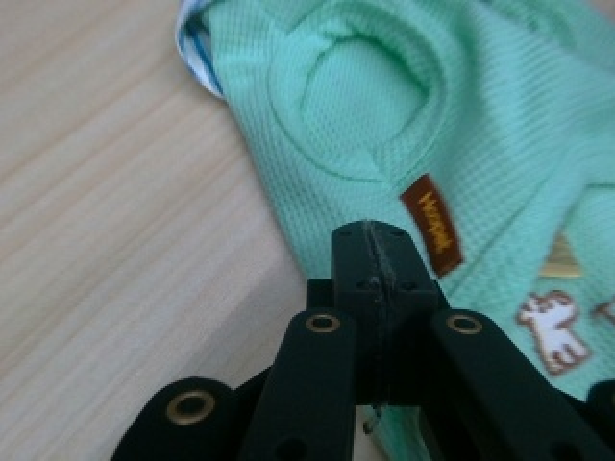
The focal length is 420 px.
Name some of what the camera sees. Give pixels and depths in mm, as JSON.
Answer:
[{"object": "brown label", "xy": [433, 225], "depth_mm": 113}]

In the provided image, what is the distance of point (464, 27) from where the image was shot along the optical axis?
0.14 meters

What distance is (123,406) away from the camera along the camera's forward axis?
0.12 meters

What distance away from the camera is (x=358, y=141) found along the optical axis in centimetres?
14.3

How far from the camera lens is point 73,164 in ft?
0.48

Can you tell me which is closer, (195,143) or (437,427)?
(437,427)

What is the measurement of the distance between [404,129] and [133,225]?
0.315 feet

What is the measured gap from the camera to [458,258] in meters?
0.11

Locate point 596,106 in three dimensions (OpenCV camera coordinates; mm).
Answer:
(96, -41, 132)

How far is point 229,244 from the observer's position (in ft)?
0.44

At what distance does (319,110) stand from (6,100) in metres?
0.12

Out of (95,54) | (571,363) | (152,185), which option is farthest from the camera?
(95,54)

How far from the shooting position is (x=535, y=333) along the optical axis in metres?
0.12

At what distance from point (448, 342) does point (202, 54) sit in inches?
5.49

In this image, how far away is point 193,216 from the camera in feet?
0.46

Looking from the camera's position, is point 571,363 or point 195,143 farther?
point 195,143

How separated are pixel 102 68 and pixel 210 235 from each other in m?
0.09

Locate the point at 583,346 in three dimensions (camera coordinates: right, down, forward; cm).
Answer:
(8.3, 3.5, 12.0)
